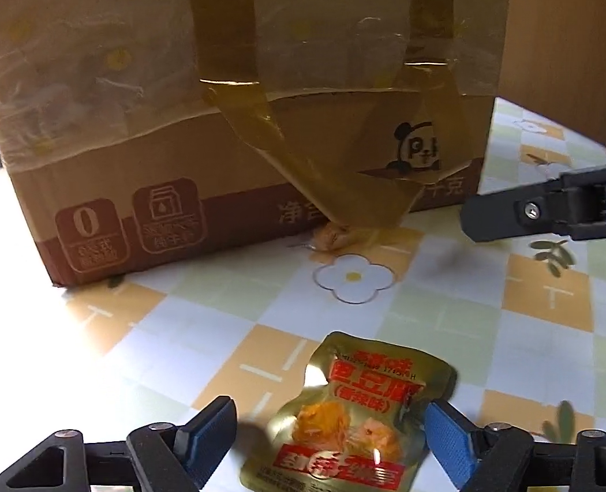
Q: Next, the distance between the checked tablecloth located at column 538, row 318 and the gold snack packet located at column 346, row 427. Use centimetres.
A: 12.2 centimetres
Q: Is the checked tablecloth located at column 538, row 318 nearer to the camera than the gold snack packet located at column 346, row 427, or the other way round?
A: Closer: the gold snack packet
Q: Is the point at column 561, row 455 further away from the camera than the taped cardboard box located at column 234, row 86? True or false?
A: False
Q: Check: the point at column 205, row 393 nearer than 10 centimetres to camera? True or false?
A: False
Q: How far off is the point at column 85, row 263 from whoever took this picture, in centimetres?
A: Its depth is about 22.1 centimetres.
